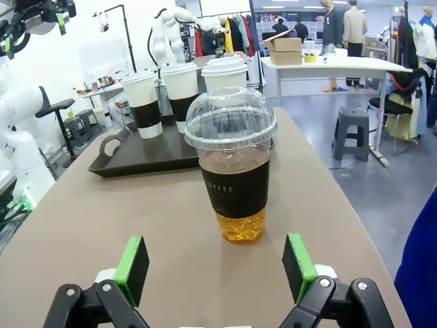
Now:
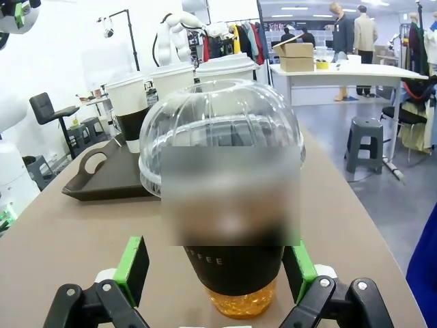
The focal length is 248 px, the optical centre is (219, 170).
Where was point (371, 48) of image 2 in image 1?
[360, 41]
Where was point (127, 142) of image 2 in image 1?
[139, 129]
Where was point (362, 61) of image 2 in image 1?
[350, 54]
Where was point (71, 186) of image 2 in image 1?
[95, 165]
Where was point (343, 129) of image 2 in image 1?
[332, 118]
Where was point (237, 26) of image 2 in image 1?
[228, 19]
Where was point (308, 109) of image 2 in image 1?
[298, 100]
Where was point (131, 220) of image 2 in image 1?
[152, 188]
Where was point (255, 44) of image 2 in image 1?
[246, 36]
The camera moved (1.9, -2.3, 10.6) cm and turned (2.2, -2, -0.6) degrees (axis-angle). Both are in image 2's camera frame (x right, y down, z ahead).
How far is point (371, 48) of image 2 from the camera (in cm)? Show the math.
Same point in image 1: (360, 41)
Lens distortion: too large to triangulate
Depth by eye ≈ 349.9 cm
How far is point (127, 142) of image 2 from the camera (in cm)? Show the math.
Same point in image 1: (139, 129)
Lens distortion: too large to triangulate
Depth by eye ≈ 53.1 cm
